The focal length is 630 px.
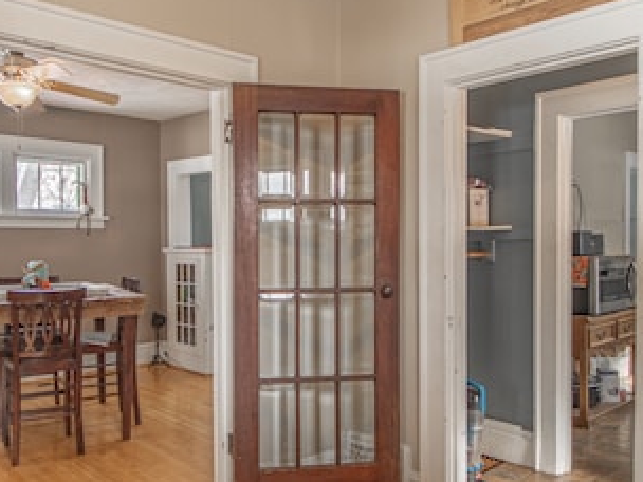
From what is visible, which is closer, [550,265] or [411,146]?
[411,146]

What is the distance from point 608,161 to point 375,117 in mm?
3085

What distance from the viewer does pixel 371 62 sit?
10.2 feet

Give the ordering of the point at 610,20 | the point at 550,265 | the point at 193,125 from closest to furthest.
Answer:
the point at 610,20 < the point at 550,265 < the point at 193,125

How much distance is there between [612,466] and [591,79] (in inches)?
87.0

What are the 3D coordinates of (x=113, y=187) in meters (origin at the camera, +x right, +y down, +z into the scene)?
(-2.11, -0.54, 6.24)

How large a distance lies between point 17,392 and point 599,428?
3869 millimetres

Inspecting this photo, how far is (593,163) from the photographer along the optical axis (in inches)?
197

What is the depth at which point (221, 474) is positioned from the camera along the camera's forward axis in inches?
111

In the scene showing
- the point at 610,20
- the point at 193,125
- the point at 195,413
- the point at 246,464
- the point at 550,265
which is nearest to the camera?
the point at 610,20

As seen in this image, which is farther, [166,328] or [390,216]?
[166,328]

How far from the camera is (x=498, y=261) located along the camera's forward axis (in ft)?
12.6

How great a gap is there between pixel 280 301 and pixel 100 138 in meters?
4.07

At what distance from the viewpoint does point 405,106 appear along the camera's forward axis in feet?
9.65

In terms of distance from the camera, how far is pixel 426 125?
2831 mm

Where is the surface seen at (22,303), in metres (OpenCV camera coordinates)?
(-1.76, 0.37, 3.58)

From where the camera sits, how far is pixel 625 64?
3.41 m

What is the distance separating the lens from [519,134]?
3.74m

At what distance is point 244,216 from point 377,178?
635 millimetres

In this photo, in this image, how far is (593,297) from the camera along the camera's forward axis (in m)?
4.24

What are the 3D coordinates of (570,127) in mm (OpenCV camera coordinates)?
(1377, -625, 3586)

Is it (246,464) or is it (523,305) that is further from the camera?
(523,305)

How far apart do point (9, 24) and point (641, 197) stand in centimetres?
224
